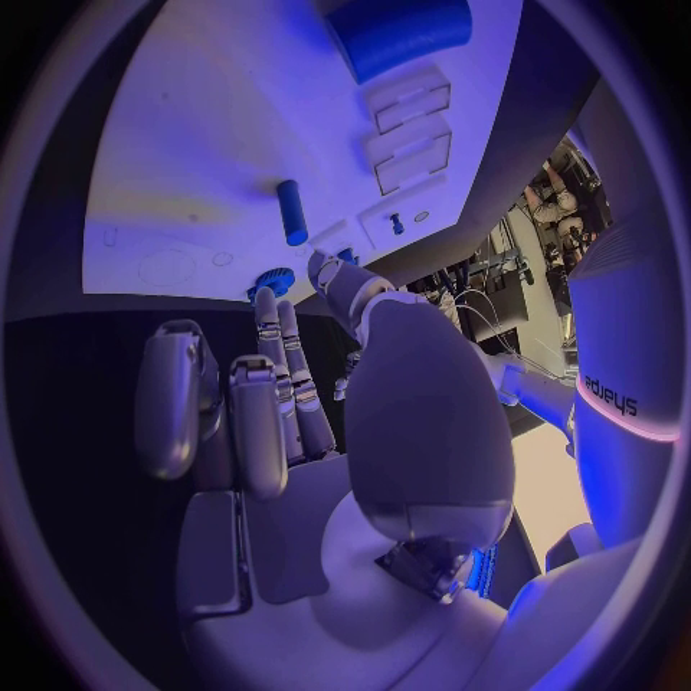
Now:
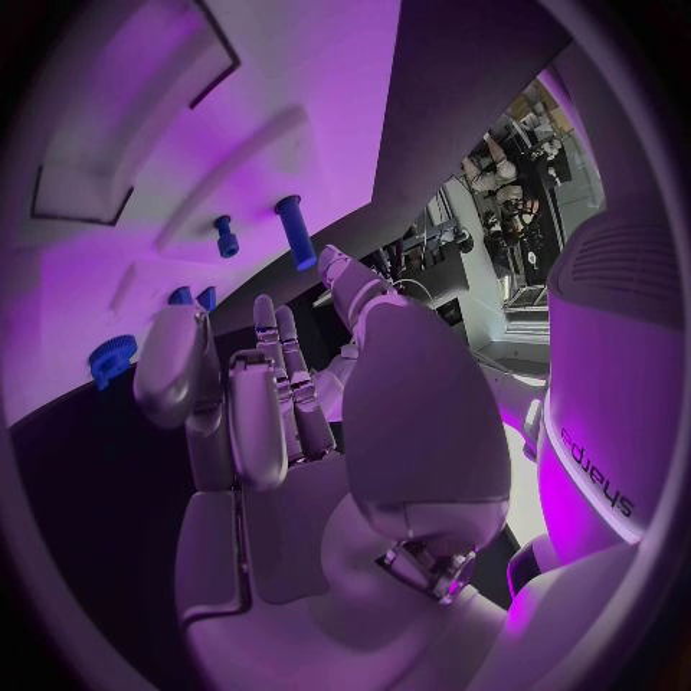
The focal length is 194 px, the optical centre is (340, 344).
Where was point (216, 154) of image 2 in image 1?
[411, 185]
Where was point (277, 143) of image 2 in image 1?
[432, 187]
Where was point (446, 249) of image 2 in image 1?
[508, 278]
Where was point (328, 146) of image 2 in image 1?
[448, 191]
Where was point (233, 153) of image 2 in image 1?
[416, 186]
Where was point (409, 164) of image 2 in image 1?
[482, 201]
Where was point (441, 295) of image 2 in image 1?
[500, 323]
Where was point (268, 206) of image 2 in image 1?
[414, 215]
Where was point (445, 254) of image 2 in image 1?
[506, 282]
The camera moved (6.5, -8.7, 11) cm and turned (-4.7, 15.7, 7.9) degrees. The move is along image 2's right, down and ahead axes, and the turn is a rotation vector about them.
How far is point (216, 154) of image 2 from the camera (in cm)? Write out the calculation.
In image 1: (411, 185)
Lens distortion: too large to triangulate
Estimated depth ~ 6.2 cm
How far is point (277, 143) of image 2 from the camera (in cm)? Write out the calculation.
In image 1: (432, 187)
Lens distortion: too large to triangulate
Estimated depth ~ 7.4 cm
